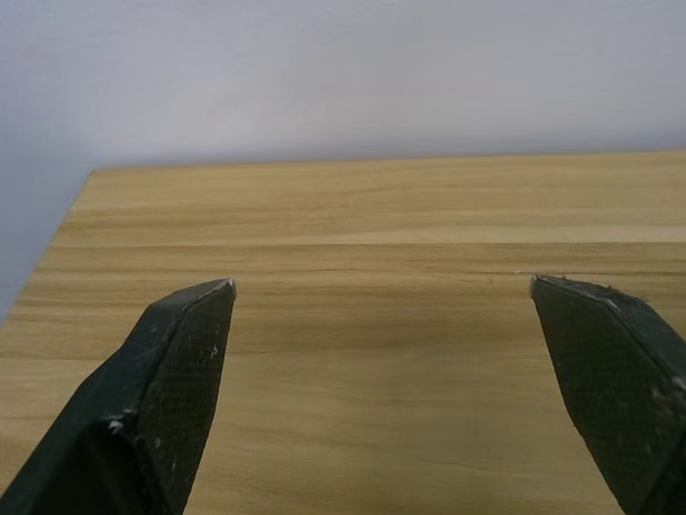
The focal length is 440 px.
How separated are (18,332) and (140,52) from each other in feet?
0.52

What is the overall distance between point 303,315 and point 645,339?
0.496 ft

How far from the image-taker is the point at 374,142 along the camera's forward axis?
26.5 centimetres

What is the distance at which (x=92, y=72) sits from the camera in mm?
250

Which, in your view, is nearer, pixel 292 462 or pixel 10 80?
pixel 292 462

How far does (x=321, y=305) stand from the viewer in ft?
0.67

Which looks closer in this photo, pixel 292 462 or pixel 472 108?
pixel 292 462

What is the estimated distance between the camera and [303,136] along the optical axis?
26.6 centimetres

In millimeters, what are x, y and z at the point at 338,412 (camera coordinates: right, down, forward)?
(-2, 58, 168)

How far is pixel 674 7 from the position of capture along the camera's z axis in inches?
7.81

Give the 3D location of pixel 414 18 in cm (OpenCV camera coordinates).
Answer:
(3.4, -11.4, 21.2)

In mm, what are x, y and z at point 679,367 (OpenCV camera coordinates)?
(47, 15, 61)

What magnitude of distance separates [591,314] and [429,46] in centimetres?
18.4

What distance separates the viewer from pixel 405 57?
0.23 m

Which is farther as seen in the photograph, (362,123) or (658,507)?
(362,123)

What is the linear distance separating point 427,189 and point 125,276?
0.17 m

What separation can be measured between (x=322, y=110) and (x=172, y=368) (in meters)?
0.21

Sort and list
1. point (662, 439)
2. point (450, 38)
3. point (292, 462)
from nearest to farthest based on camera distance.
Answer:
point (662, 439) → point (292, 462) → point (450, 38)

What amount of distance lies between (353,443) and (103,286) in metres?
0.16

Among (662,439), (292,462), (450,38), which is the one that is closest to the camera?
(662,439)

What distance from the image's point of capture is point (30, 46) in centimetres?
24.1

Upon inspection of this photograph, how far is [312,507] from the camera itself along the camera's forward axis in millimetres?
149

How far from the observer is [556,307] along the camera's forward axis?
9.0 centimetres
